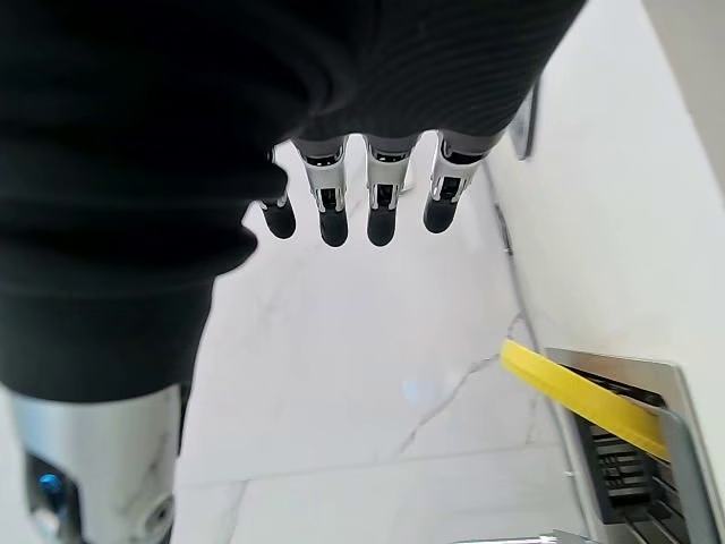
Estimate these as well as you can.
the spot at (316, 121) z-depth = 0.082 metres.
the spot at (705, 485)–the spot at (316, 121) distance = 0.279 metres.
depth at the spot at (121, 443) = 0.062 metres.
